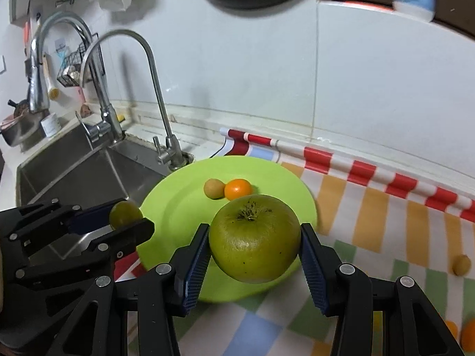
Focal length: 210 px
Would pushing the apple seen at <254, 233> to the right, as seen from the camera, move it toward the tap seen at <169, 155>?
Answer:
no
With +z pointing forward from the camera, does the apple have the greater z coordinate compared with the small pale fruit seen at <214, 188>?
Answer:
no
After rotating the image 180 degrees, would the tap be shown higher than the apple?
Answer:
no
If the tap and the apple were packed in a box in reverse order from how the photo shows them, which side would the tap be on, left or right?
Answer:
right
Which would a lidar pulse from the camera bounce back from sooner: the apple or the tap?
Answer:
the apple
